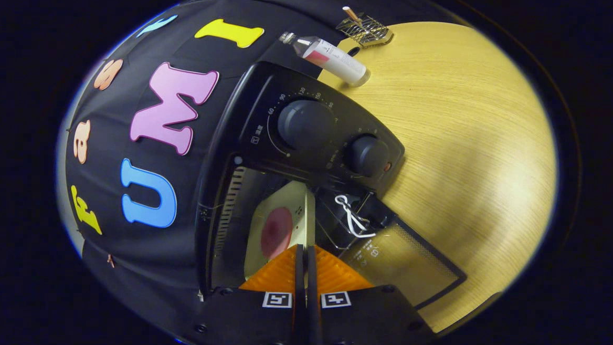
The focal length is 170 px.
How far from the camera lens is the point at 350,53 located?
0.351 m

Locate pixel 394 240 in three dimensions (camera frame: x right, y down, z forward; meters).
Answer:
(0.102, 0.089, 0.165)

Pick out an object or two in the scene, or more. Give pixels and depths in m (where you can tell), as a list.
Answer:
- cream square plate [272, 205]
- small wire rack [366, 30]
- white label [328, 56]: 0.235 m
- black toaster oven [258, 113]: 0.091 m
- light wooden table [463, 129]

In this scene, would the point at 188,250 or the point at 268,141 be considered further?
the point at 188,250

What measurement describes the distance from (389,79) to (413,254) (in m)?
0.306

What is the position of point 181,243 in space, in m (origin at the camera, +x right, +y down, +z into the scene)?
(-0.575, 0.368, 0.571)

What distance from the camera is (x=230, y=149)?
0.306ft

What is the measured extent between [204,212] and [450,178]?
0.738ft

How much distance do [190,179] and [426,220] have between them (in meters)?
0.695

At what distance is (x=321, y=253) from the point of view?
4.67 inches

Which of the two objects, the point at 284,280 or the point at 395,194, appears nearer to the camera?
the point at 284,280

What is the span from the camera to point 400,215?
17.4 cm

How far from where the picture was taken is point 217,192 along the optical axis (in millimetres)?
101

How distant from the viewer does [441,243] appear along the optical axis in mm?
118

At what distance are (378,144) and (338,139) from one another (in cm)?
3.3

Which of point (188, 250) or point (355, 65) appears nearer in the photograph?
point (355, 65)

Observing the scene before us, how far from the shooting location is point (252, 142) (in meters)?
0.097

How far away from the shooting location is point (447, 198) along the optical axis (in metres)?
0.130
